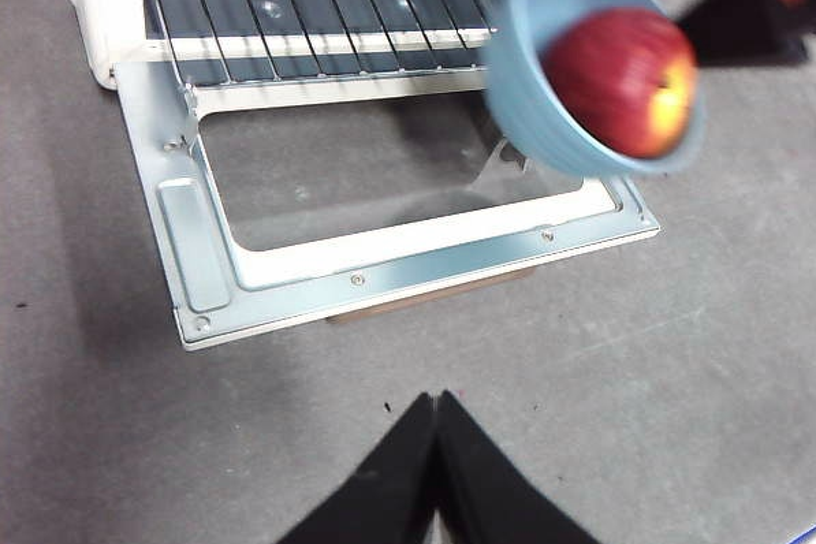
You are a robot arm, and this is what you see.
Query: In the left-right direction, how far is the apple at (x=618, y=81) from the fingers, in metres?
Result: Maybe 0.081 metres right.
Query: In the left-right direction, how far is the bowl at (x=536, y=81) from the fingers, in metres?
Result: Maybe 0.041 metres right.
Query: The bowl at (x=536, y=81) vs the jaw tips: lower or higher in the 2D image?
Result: The bowl at (x=536, y=81) is higher in the 2D image.
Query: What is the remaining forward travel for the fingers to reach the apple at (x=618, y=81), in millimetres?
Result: Still 186 millimetres.
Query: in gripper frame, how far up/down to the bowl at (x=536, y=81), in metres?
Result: Go 0.049 metres up.
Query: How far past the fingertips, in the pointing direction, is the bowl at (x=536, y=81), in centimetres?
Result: About 17.0 centimetres.
